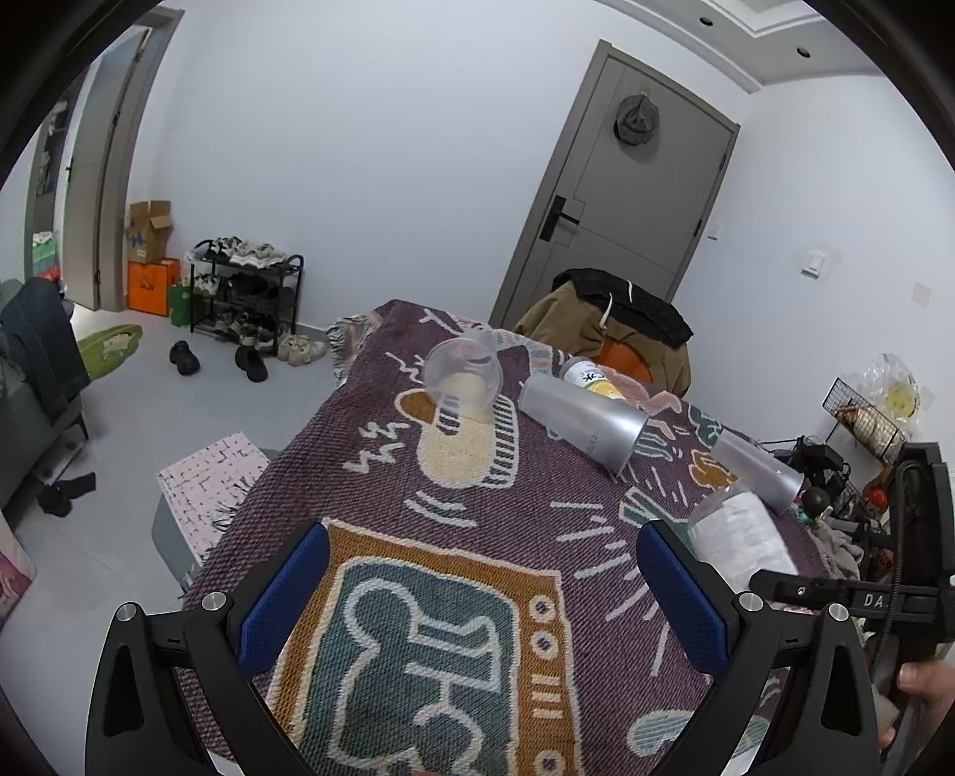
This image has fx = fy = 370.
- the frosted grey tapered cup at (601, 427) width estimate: 0.064 metres
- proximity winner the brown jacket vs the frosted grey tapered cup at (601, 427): The frosted grey tapered cup
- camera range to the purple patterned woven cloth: 0.215 metres
